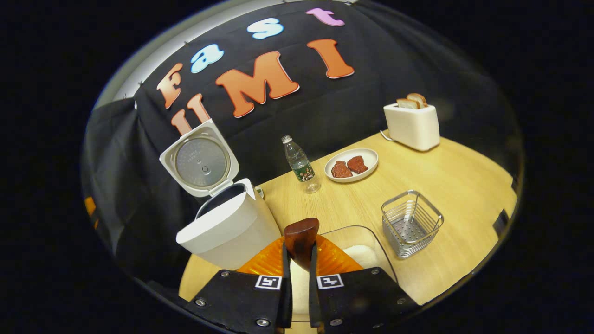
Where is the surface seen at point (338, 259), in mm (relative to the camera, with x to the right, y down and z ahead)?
(27, 71, 84)

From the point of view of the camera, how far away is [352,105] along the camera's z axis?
2.172 feet

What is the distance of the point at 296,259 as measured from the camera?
0.102 m

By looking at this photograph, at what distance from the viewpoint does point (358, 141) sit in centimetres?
72.1

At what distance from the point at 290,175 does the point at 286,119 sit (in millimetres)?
312

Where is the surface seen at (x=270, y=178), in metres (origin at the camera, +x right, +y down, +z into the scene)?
(-0.169, 0.054, 0.845)

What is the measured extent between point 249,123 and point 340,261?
748 millimetres

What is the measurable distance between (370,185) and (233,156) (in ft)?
1.444

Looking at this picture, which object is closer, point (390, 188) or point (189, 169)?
point (390, 188)

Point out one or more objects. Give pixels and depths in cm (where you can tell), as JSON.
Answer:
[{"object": "chopstick holder", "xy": [410, 222], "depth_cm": 21.5}, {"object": "table", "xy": [464, 185]}, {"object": "rice cooker", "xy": [227, 227], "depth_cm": 22.3}, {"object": "wooden spoon", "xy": [301, 236], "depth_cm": 9.7}]

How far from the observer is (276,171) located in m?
0.827

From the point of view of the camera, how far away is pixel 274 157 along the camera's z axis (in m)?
0.785

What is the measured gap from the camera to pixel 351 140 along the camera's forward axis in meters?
0.755

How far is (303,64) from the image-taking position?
0.551m

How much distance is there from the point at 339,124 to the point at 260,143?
1.387ft

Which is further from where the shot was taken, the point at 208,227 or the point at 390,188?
the point at 390,188

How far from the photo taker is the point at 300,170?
460 millimetres
